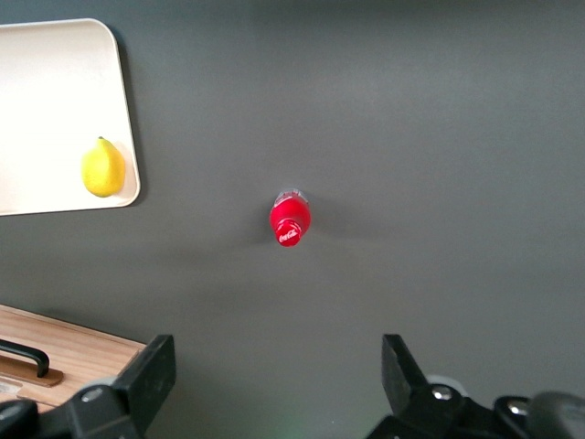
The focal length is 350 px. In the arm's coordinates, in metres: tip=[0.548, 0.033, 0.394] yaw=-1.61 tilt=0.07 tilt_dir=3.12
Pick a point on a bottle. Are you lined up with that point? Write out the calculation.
Bottle: pixel (289, 214)
Going straight down, the gripper lands at: (287, 229)
Offset right in the picture: about 0.001 m
Offset up in the picture: about 0.010 m
Picture right, in the arm's axes = (cos(yaw), sin(yaw)) = (cos(-1.61), sin(-1.61)) = (-0.039, -0.999)
Picture up, in the arm's axes = (-sin(yaw), cos(yaw)) = (0.999, -0.039)
Move = offset right * picture right + offset up * picture up = 0.001 * (-0.039, -0.999) + 0.010 * (0.999, -0.039) = (0.010, -0.001) m
New position = tip + move = (0.548, 0.033) + (0.010, -0.001) = (0.558, 0.032) m
Length of the move = sqrt(0.010^2 + (-0.001)^2) = 0.010 m
Lined up (within 0.02 m)? 0.010 < 0.02, so yes
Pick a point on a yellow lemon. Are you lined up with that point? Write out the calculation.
Yellow lemon: pixel (102, 162)
Going straight down, the gripper lands at: (287, 229)
Offset right in the picture: about -0.262 m
Offset up in the picture: about 0.072 m
Picture right, in the arm's axes = (cos(yaw), sin(yaw)) = (cos(-1.61), sin(-1.61)) = (-0.039, -0.999)
Picture up, in the arm's axes = (-sin(yaw), cos(yaw)) = (0.999, -0.039)
Move = offset right * picture right + offset up * picture up = -0.262 * (-0.039, -0.999) + 0.072 * (0.999, -0.039) = (0.082, 0.259) m
New position = tip + move = (0.548, 0.033) + (0.082, 0.259) = (0.630, 0.292) m
Length of the move = sqrt(0.082^2 + 0.259^2) = 0.272 m
Lined up (within 0.02 m)? 0.272 >= 0.02, so no
